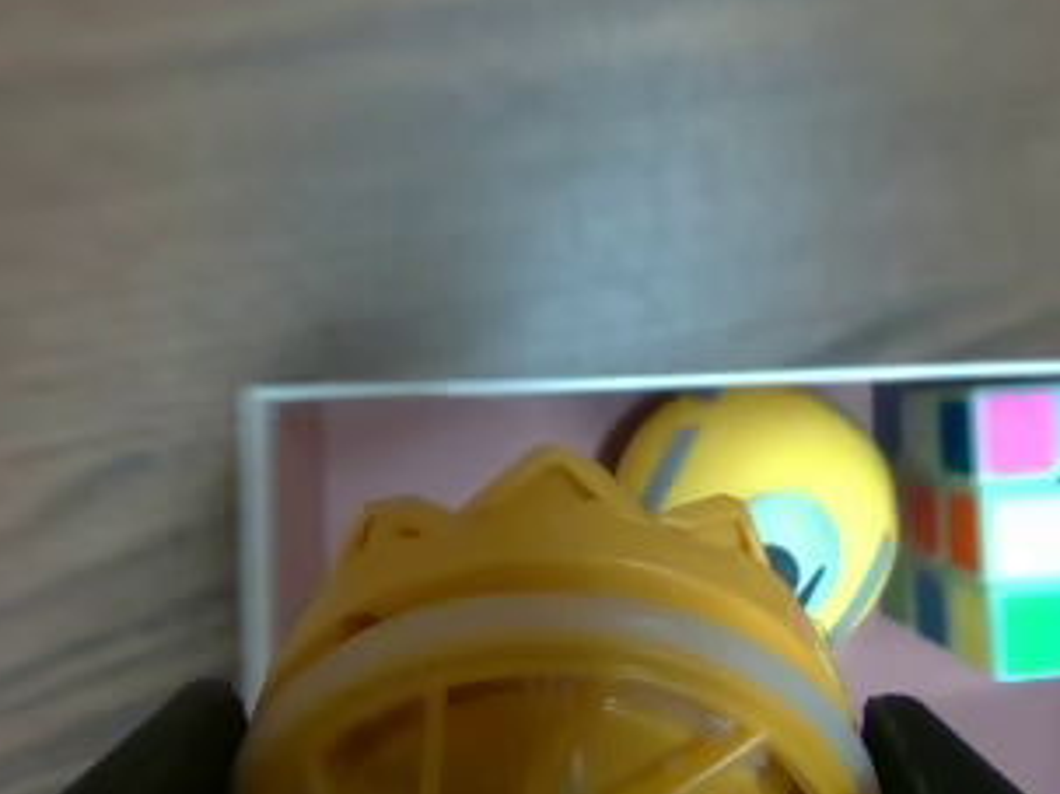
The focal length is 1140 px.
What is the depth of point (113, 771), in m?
0.076
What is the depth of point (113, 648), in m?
0.254
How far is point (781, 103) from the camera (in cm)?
27.5
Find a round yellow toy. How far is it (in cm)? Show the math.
Pixel: (764, 449)
Edge pixels: (667, 406), (891, 561)
Size in pixels = √((891 − 667)² + (561 − 406)²) = 272 px
Real size ≈ 5.2 cm
Distance = focal length × real size ÷ size in pixels = 1140 × 5.2 ÷ 272 = 21.8 cm
